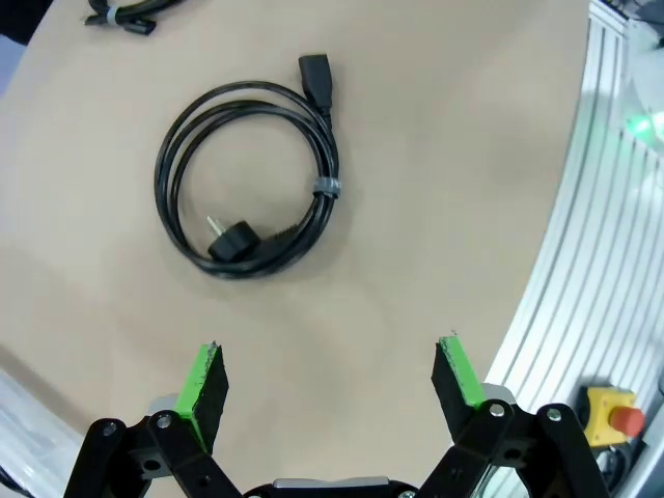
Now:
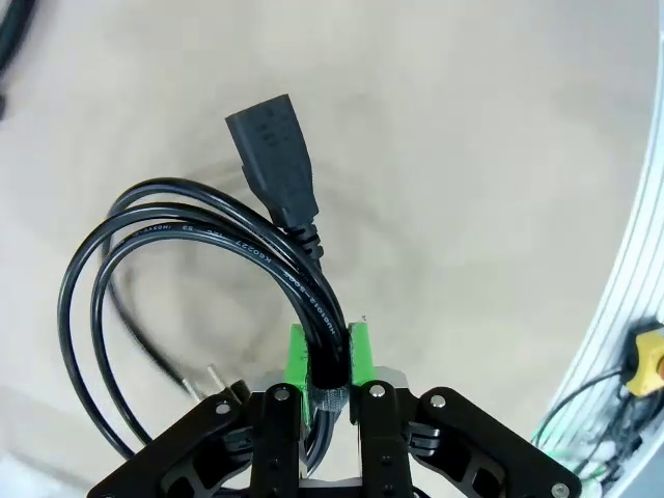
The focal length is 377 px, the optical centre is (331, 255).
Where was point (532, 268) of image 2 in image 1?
[474, 214]
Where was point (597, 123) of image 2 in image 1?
[524, 127]
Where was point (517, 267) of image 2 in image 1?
[462, 209]
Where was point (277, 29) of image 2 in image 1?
[339, 37]
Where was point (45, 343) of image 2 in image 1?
[87, 200]
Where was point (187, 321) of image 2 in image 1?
[220, 195]
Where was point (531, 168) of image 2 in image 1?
[475, 143]
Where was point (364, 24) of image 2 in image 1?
[386, 45]
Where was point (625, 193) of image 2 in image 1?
[548, 179]
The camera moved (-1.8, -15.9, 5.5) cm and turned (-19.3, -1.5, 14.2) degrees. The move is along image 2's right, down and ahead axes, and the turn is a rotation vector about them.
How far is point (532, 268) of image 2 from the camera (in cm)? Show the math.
Match in image 1: (474, 214)
Lens distortion: too large to triangulate
Depth by eye ≈ 19.5 cm
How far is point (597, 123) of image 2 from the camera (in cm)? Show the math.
Match in image 1: (524, 127)
Lens distortion: too large to triangulate
Depth by eye ≈ 16.2 cm
